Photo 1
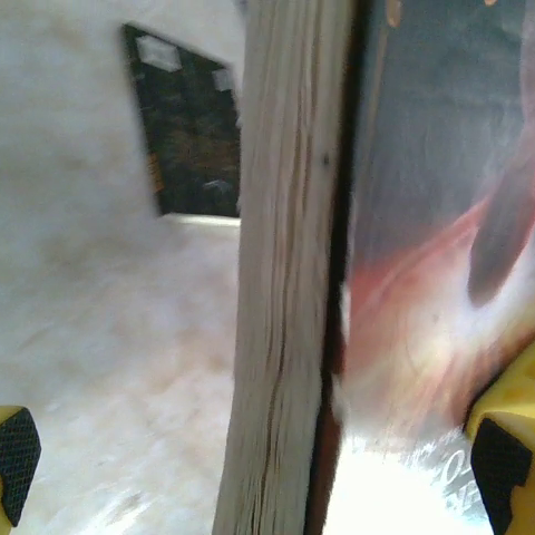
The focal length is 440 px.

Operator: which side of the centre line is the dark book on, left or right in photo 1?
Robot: left
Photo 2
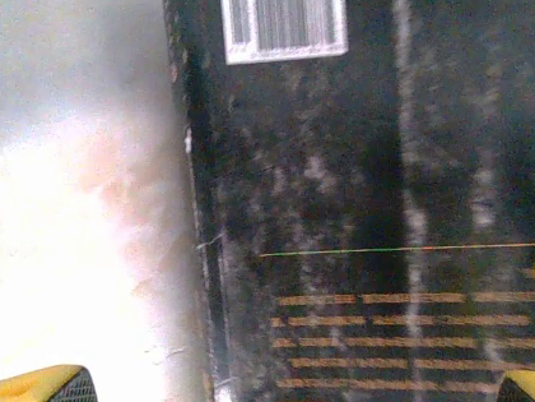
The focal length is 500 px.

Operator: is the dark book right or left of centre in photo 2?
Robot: right
